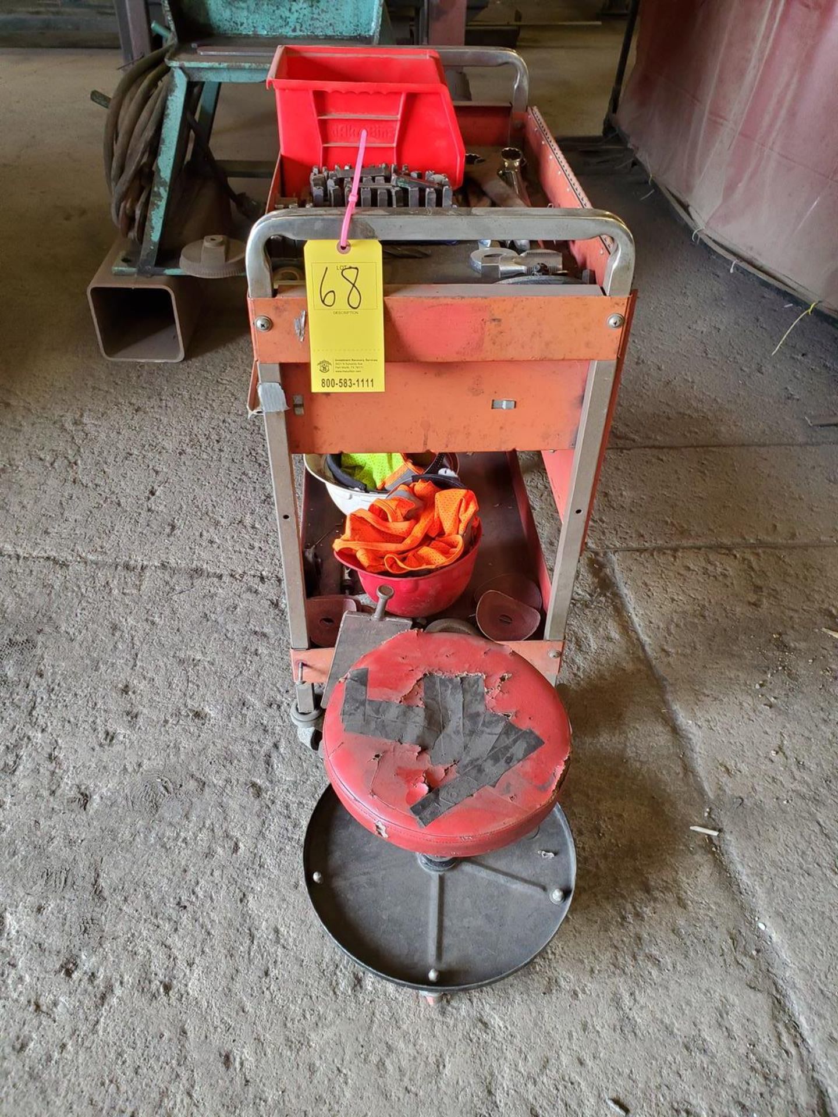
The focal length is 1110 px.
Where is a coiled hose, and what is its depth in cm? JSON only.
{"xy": [134, 139], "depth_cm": 221.2}
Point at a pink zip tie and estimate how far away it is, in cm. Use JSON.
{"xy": [353, 191], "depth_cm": 112.3}
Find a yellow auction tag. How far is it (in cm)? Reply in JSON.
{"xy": [345, 316], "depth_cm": 115.7}
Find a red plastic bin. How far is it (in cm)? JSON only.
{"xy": [361, 104], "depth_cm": 146.9}
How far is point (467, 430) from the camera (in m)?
1.31
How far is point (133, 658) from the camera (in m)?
1.69
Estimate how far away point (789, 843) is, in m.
1.48
